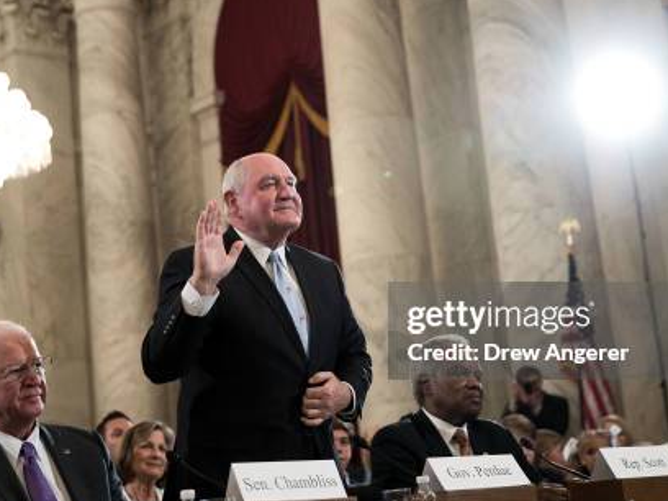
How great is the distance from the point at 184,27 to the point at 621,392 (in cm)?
684

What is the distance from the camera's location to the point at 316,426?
11.9 feet

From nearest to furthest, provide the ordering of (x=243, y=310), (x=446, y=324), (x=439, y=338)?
(x=243, y=310) → (x=439, y=338) → (x=446, y=324)

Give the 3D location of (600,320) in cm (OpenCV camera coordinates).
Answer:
(180, 47, 848)

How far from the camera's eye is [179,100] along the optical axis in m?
13.5

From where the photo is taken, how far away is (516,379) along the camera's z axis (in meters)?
8.25

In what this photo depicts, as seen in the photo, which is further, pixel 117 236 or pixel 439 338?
pixel 117 236

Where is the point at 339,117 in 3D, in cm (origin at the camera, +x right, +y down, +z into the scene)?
(5, -106, 981)

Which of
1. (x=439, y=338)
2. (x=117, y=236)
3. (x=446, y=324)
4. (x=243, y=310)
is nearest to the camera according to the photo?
(x=243, y=310)

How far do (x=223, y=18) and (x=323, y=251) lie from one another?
2901 millimetres

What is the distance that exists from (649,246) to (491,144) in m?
1.52

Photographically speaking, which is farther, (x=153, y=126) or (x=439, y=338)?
(x=153, y=126)

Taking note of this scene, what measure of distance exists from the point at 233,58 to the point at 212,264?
9737mm

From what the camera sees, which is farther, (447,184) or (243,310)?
(447,184)

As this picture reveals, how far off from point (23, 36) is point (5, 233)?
2235 mm

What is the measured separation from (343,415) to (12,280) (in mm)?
10427

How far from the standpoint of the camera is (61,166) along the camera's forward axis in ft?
45.2

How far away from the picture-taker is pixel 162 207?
13.6 meters

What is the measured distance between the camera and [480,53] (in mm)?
8736

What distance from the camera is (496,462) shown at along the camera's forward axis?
338 cm

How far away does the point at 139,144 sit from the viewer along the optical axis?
12.7 m

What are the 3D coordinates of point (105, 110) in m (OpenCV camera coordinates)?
(-2.32, -1.42, 12.51)

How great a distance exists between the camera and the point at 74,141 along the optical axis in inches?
553
